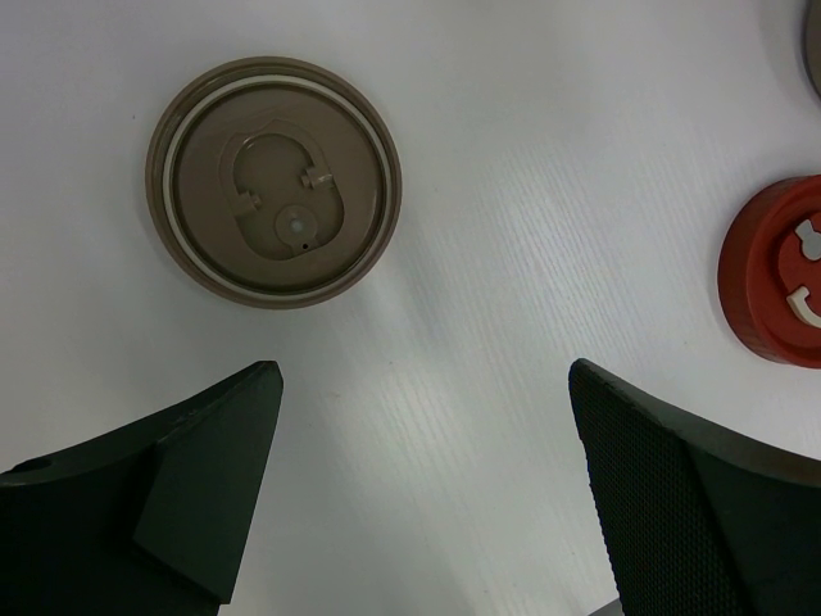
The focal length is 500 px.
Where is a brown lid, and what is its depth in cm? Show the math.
Pixel: (275, 182)
Opposite edges: (146, 182), (399, 182)
Apparent size = 399 - 146 = 253 px
Physical size ≈ 11.8 cm
Distance = focal length × physical size / apparent size = 500 × 11.8 / 253 = 23.3 cm
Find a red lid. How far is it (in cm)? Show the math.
Pixel: (771, 253)
Opposite edges: (769, 186), (769, 358)
Apparent size = 358 - 186 = 172 px
Physical size ≈ 10.1 cm
Distance = focal length × physical size / apparent size = 500 × 10.1 / 172 = 29.4 cm
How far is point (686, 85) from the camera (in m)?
0.281
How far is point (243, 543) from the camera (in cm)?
12.3
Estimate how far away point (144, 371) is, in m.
0.245
